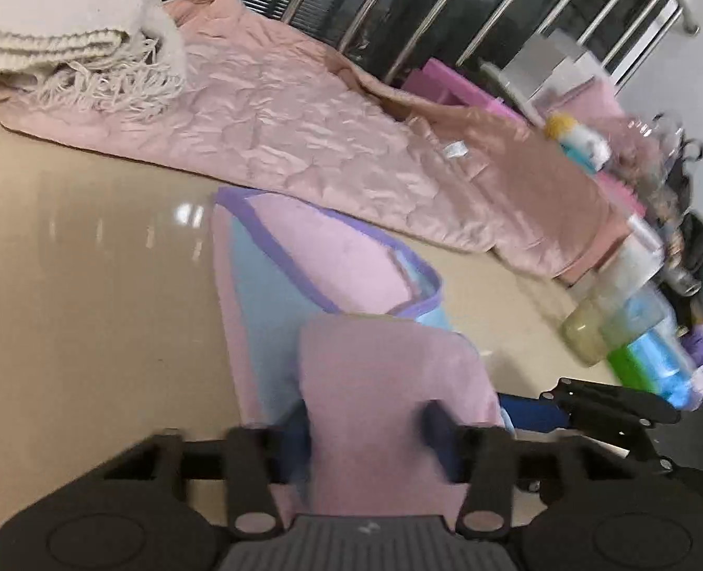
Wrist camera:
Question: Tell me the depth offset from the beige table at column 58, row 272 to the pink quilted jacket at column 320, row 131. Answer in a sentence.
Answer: From the camera, the pink quilted jacket at column 320, row 131 is more distant than the beige table at column 58, row 272 by 26.4 centimeters.

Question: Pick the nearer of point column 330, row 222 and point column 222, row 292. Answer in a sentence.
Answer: Of point column 222, row 292 and point column 330, row 222, the one nearer the lens is point column 222, row 292.

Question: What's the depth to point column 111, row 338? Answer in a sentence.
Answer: Along the camera's viewing axis, point column 111, row 338 is 15.0 centimeters out.

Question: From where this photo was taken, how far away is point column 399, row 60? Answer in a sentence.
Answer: The image puts point column 399, row 60 at a depth of 74.4 centimeters.

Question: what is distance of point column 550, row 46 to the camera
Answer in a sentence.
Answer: The distance from the camera to point column 550, row 46 is 65.8 centimeters.

